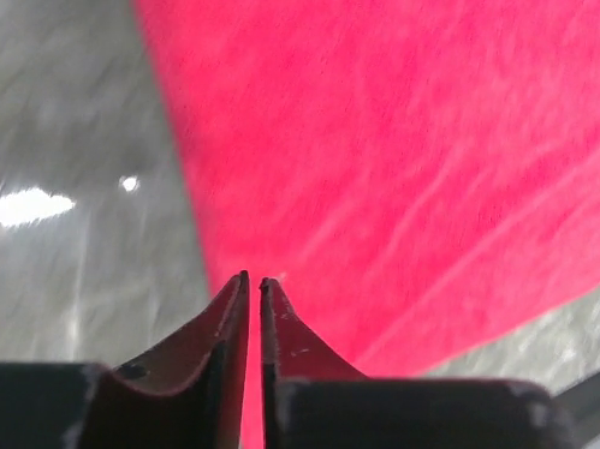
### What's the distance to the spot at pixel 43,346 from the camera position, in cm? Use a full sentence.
The distance between the lens and the spot at pixel 43,346 is 20.7 centimetres.

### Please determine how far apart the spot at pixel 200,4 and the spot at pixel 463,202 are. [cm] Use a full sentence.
Measured in 3D, the distance from the spot at pixel 200,4 to the spot at pixel 463,202 is 19.0 centimetres.

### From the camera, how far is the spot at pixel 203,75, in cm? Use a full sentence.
Seen from the camera, the spot at pixel 203,75 lies at a depth of 19.2 centimetres.

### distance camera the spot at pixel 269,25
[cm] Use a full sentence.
The spot at pixel 269,25 sits 19.6 centimetres from the camera.

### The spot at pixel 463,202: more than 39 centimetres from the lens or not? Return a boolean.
False

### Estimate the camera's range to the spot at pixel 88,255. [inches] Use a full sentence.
The spot at pixel 88,255 appears at a camera distance of 7.9 inches.

